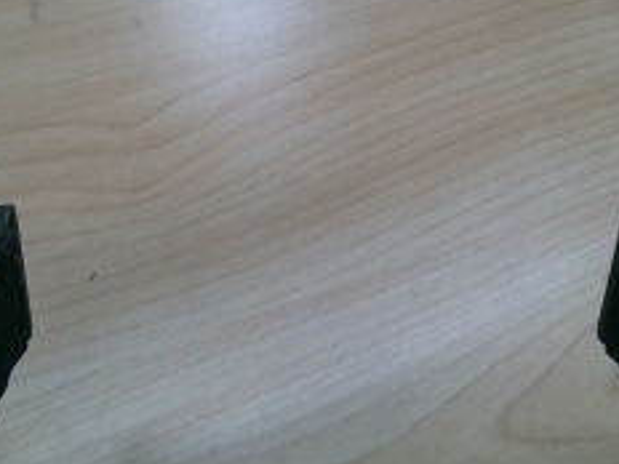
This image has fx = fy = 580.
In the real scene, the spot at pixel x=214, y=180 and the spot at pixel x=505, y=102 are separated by 9.4 cm, point to point.
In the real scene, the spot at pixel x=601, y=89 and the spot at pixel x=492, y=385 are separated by 10.9 cm, point to point.
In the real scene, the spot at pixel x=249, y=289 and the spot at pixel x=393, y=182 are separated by 5.2 cm, point to point.
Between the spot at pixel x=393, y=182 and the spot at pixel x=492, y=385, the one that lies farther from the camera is the spot at pixel x=393, y=182.
